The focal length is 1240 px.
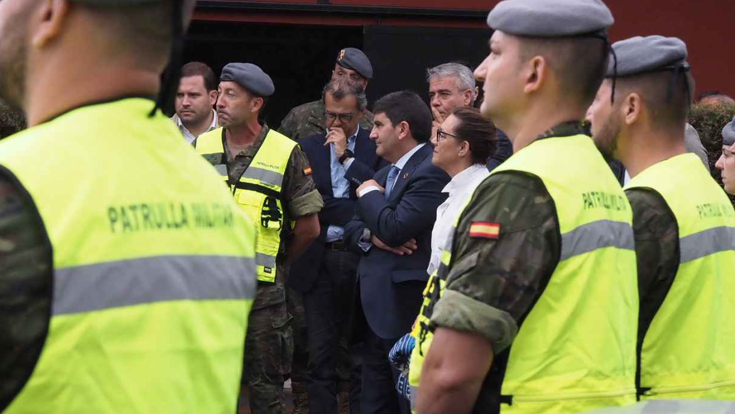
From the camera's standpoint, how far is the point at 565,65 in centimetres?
344

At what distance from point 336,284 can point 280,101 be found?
5.21 m

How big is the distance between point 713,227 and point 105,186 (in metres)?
2.44

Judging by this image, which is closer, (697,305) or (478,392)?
(478,392)

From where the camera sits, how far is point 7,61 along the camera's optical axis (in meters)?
2.04

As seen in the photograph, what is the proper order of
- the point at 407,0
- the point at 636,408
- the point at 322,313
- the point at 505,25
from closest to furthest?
the point at 636,408, the point at 505,25, the point at 322,313, the point at 407,0

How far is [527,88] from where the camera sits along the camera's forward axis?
11.3 ft

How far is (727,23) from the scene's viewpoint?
40.1 ft

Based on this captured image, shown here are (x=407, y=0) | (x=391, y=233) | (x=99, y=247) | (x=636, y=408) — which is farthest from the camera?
(x=407, y=0)

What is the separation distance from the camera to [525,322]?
3182 millimetres

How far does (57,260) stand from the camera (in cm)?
180

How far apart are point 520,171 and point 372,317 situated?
11.6ft

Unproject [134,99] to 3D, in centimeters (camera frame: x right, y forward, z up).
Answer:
(-38, 205, 18)

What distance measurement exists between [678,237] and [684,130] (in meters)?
0.46

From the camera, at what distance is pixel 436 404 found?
3.15 meters

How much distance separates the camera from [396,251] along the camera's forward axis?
6.66m

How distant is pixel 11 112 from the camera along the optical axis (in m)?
8.67

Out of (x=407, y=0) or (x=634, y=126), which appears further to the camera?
(x=407, y=0)

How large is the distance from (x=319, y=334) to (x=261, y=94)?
156cm

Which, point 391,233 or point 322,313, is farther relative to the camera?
point 322,313

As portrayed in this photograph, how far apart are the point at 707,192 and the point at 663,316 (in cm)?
45

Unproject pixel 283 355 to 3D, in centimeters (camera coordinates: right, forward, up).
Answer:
(-45, 661, -79)

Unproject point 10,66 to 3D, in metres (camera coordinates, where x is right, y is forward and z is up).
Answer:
(-0.58, 2.04, 0.23)
